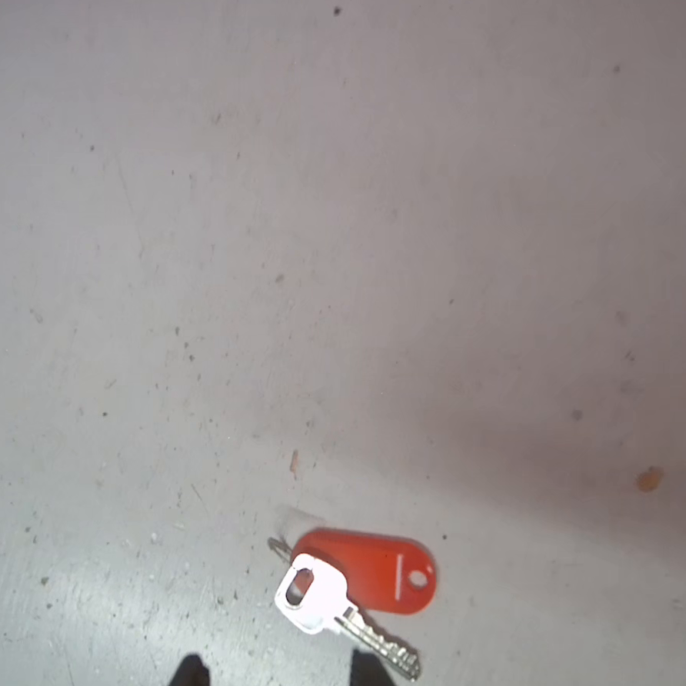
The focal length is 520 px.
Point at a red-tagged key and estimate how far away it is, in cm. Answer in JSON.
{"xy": [390, 572], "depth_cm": 17.4}
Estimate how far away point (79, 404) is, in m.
0.21
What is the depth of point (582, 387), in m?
0.16
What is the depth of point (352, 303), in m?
0.18
